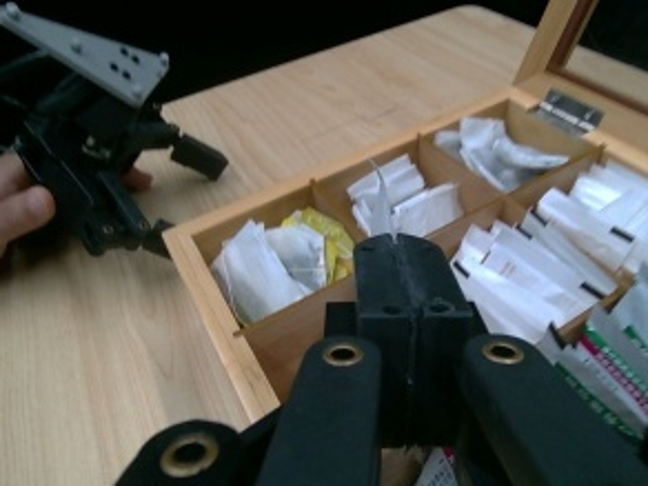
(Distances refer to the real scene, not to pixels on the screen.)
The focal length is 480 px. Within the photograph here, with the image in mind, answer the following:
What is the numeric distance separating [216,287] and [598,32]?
192.9 cm

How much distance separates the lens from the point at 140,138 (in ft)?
1.125

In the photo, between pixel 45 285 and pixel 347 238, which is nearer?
pixel 347 238

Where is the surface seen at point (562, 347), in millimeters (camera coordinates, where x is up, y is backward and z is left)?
(-34, -153, -78)

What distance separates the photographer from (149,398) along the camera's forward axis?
265mm

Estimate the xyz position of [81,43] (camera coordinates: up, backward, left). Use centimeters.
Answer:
(10.8, -26.6, 13.0)

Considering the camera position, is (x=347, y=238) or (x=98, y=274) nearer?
(x=347, y=238)

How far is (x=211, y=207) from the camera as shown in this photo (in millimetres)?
376

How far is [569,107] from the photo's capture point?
27.0 cm

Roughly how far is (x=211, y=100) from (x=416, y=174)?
306 millimetres

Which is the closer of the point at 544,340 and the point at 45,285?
the point at 544,340

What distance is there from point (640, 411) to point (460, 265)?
0.271 ft

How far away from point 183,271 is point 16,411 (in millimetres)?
138

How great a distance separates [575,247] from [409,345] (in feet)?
0.496

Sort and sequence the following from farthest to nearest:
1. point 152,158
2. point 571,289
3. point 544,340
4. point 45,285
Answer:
point 152,158, point 45,285, point 571,289, point 544,340

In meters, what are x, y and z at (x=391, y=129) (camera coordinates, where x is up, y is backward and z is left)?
(0.099, -0.418, -0.060)

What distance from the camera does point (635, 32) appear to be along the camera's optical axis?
153.0cm

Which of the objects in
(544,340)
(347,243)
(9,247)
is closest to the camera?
(544,340)

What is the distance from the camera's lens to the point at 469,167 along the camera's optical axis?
0.258m

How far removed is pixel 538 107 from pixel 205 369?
24.8 centimetres

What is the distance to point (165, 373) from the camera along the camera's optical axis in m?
0.274

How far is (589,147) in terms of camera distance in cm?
25.0

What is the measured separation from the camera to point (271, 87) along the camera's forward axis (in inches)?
19.78
